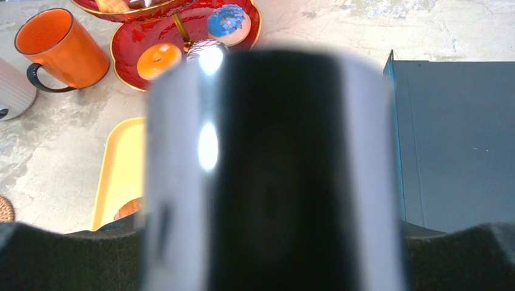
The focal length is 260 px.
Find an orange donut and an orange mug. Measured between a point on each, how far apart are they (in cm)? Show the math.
Orange donut: pixel (161, 57), depth: about 38.2 cm
Orange mug: pixel (56, 45), depth: about 35.5 cm
Difference in the image plane: about 13.5 cm
Depth difference = 38.2 - 35.5 = 2.7 cm
Total distance = sqrt(difference in the image plane^2 + depth difference^2) = sqrt(13.5^2 + 2.7^2) = 13.8 cm
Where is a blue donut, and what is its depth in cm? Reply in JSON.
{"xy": [226, 19], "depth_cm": 38.7}
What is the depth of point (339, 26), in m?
0.408
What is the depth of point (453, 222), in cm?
23.9
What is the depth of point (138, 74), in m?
0.391
